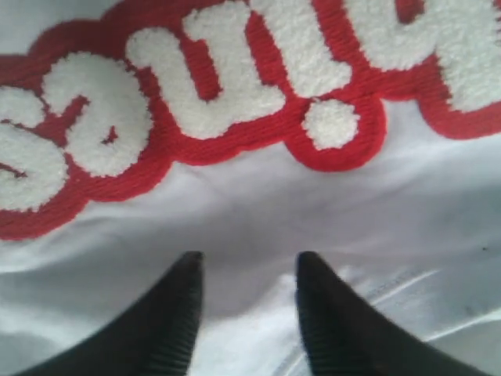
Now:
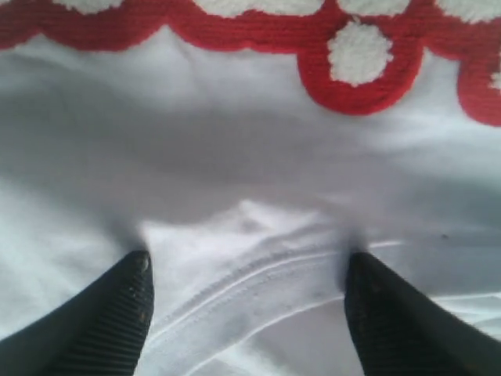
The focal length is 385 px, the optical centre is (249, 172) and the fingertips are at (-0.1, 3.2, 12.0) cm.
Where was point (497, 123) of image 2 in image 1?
[474, 135]
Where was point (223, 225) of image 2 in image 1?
[273, 302]
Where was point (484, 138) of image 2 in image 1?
[473, 149]
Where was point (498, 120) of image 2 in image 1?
[473, 133]
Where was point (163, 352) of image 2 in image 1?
out of view
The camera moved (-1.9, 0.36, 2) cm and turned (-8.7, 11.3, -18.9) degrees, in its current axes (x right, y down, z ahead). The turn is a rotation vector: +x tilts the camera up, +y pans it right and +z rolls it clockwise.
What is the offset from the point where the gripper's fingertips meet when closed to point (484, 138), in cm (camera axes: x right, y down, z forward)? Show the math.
Same point in image 1: (473, 149)
Lens distortion: small
Corrected for the turn = (473, 149) rotated by (8.7, -11.3, 18.9) degrees = (388, 152)
Disparity in x = 388 − 484 = -96 px
Pixels from centre = 388 − 249 = 139 px
Depth = (focal length × move right − pixels from centre × move ahead) / disparity = (385 × (-1.9) − 139 × 2) / (-96) = (-731.5 − 278) / (-96) = -1009.5 / (-96) = 10.5 cm
Right of the camera = (x − centre x) × depth / focal length = (484 − 249) × 10.5 / 385 = 6.4 cm
Down from the camera = (y − centre y) × depth / focal length = (138 − 172) × 10.5 / 385 = -0.9 cm
From the fingertips = (right, down, depth) − fingertips = (6.4, -0.9, 10.5) − (-0.1, 3.2, 12.0) = (6.5, -4.1, -1.5) cm
If I closed now, would that point be between the fingertips? no
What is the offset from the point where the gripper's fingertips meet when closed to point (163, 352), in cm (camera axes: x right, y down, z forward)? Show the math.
Same point in image 1: out of view, so can't triangulate
Estimated depth ≈ 13.1 cm
Right of the camera = (x − centre x) × depth / focal length = (163 − 249) × 13.1 / 385 = -2.9 cm
Down from the camera = (y − centre y) × depth / focal length = (352 − 172) × 13.1 / 385 = 6.1 cm
From the fingertips = (right, down, depth) − fingertips = (-2.9, 6.1, 13.1) − (-0.1, 3.2, 12.0) = (-2.8, 2.9, 1.1) cm
If I closed now, would that point be between the fingertips? no
